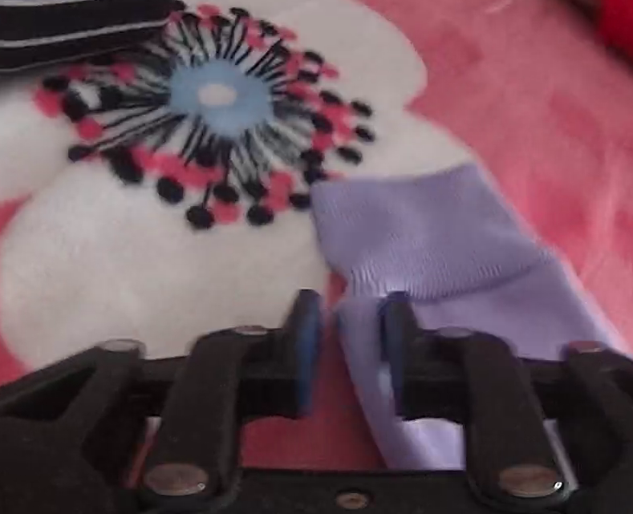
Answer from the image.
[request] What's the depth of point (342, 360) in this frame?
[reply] 6.7 in
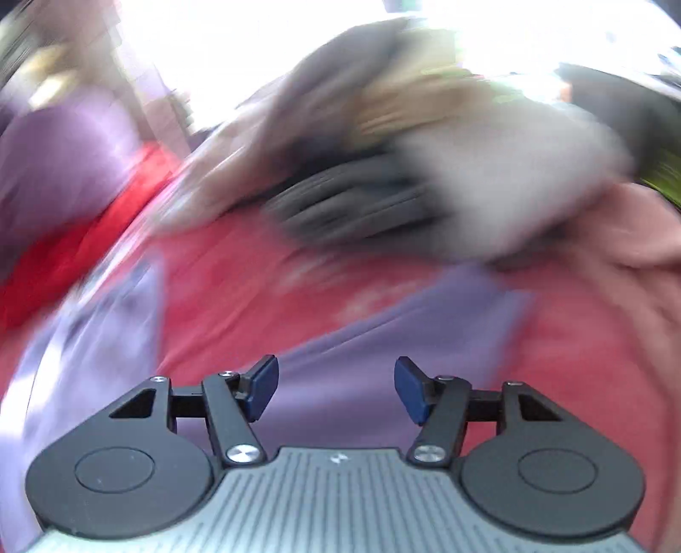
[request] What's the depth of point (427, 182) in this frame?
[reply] 8.9 in
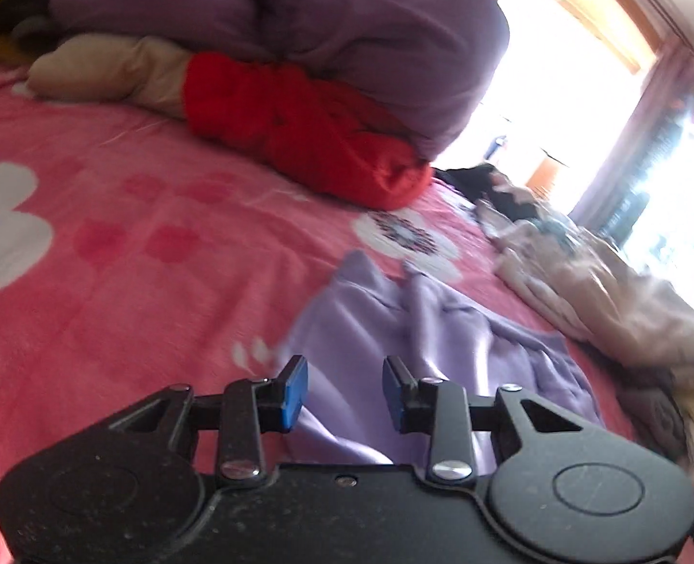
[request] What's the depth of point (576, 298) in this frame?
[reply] 21.4 in
